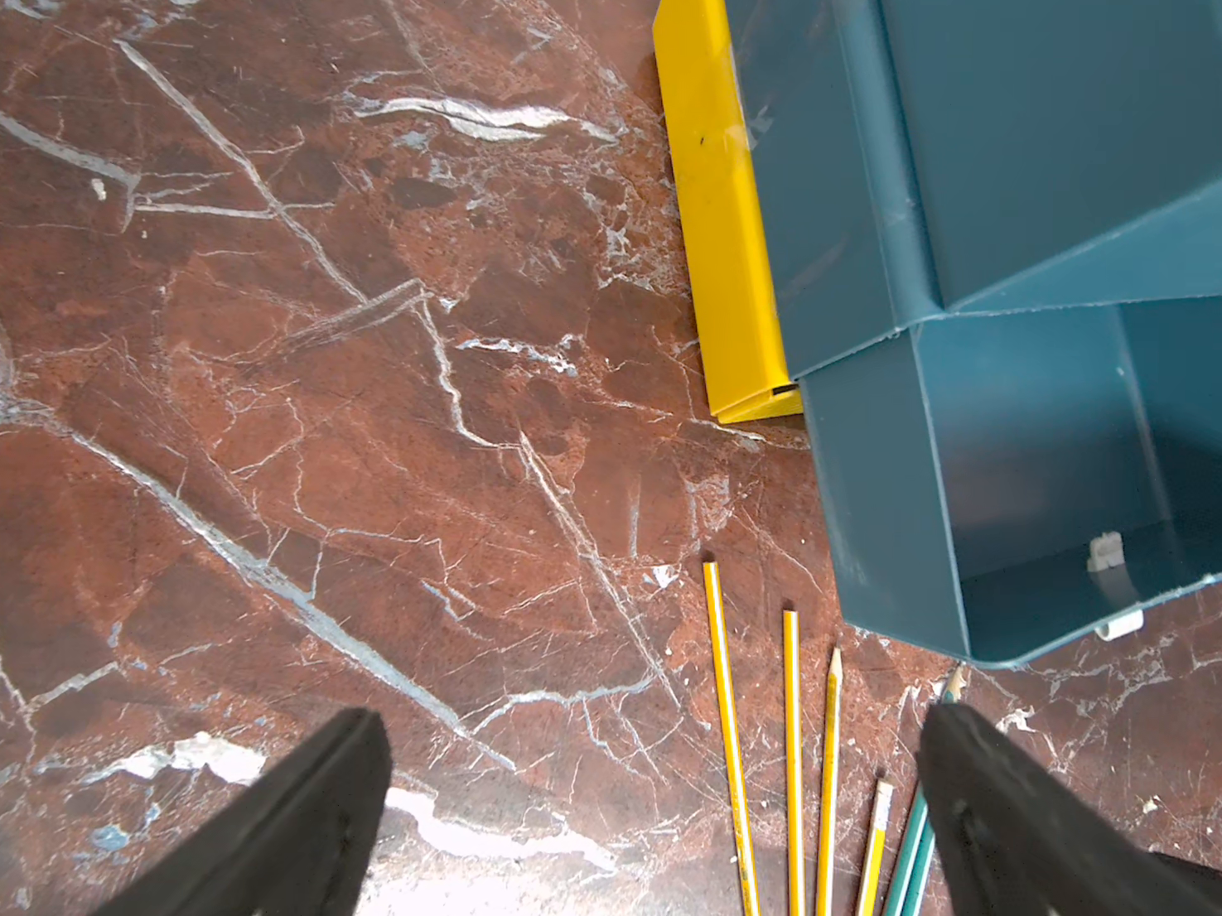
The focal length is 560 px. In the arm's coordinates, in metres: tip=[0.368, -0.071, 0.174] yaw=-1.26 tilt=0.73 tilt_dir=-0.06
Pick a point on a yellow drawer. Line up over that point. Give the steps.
Yellow drawer: at (720, 226)
Where the gripper would land: (540, 616)
Error right in the picture ≈ 0.065 m
Error up in the picture ≈ 0.156 m
Picture right, in the arm's axes = (cos(yaw), sin(yaw)) = (cos(-1.26), sin(-1.26)) = (0.306, -0.952)
Picture up, in the arm's axes = (-sin(yaw), cos(yaw)) = (0.952, 0.306)
Move = error right · picture right + error up · picture up = 0.065 · (0.306, -0.952) + 0.156 · (0.952, 0.306) = (0.168, -0.014) m
New position = tip + move = (0.368, -0.071) + (0.168, -0.014) = (0.536, -0.085) m
Length of the move = √(0.168² + (-0.014)²) = 0.169 m
Lined up already (within 0.02 m)? 0.169 ≥ 0.02, so no
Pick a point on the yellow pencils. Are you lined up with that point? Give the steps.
Yellow pencils: at (724, 701)
Where the gripper would land: (540, 616)
Error right in the picture ≈ 0.086 m
Error up in the picture ≈ -0.039 m
Picture right, in the arm's axes = (cos(yaw), sin(yaw)) = (cos(-1.26), sin(-1.26)) = (0.306, -0.952)
Picture up, in the arm's axes = (-sin(yaw), cos(yaw)) = (0.952, 0.306)
Move = error right · picture right + error up · picture up = 0.086 · (0.306, -0.952) + (-0.039) · (0.952, 0.306) = (-0.011, -0.094) m
New position = tip + move = (0.368, -0.071) + (-0.011, -0.094) = (0.357, -0.165) m
Length of the move = √((-0.011)² + (-0.094)²) = 0.095 m
Lined up (within 0.02 m)? 0.095 ≥ 0.02, so no
